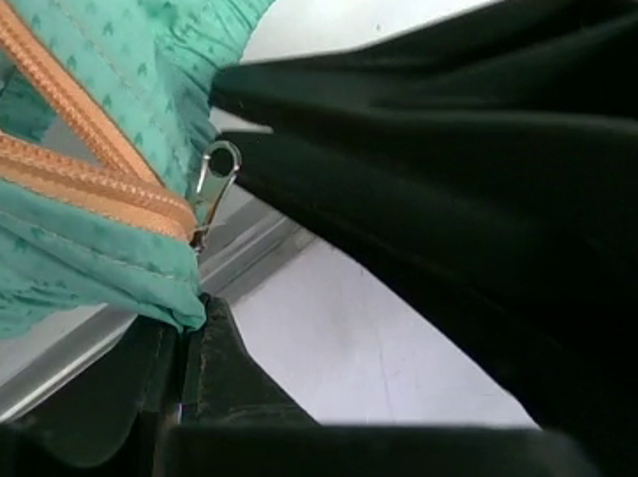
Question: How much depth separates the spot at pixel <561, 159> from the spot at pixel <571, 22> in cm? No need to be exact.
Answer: 4

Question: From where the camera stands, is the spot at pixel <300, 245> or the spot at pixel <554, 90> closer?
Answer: spot at pixel <554, 90>

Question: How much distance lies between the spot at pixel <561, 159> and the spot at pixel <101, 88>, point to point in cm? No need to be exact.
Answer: 8

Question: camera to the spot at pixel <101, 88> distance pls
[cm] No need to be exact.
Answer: 13

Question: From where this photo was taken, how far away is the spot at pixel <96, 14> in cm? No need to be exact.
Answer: 13

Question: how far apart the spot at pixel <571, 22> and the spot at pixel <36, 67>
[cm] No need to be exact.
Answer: 10

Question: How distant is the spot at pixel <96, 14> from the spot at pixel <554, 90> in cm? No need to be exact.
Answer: 8

